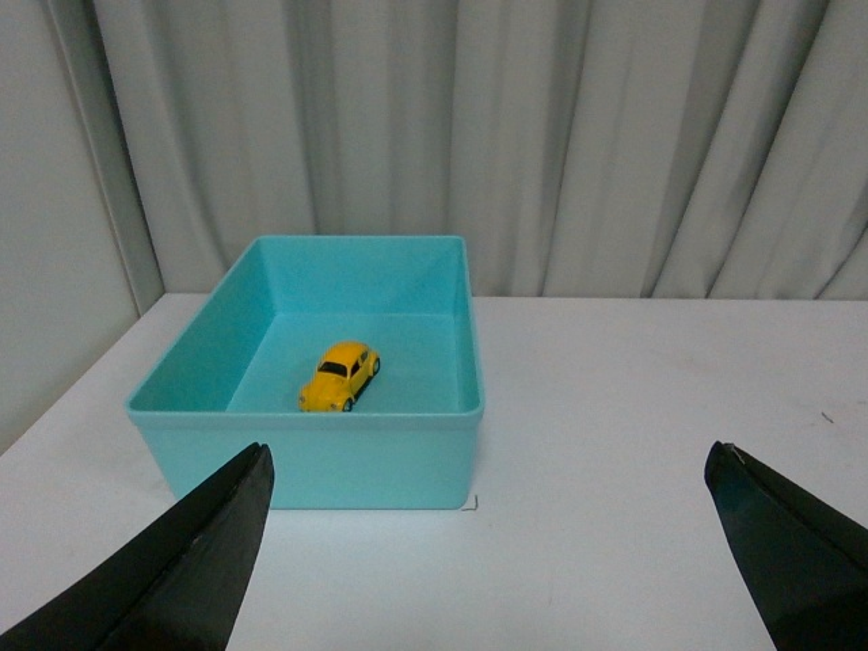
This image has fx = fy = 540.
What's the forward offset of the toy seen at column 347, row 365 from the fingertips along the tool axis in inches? 12.9 inches
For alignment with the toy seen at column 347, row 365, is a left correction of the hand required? yes
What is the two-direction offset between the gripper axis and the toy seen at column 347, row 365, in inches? 3.3 inches to the left; 7.8 inches down
